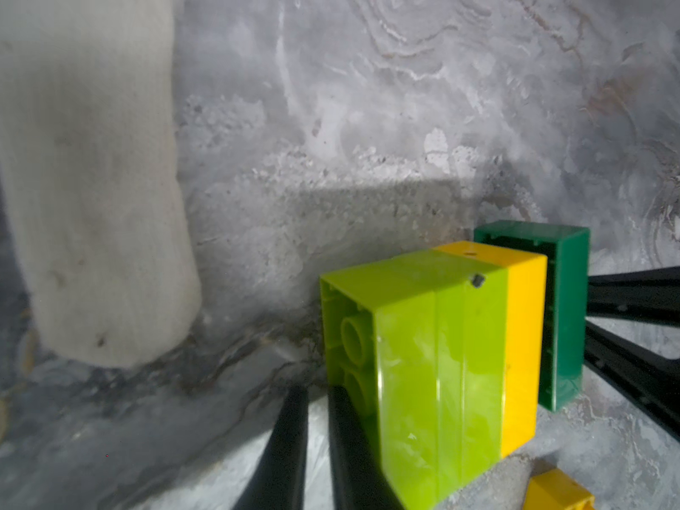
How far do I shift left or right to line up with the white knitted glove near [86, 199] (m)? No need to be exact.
Left 0.05 m.

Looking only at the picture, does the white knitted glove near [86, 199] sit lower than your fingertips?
No.

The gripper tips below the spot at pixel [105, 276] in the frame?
Yes.

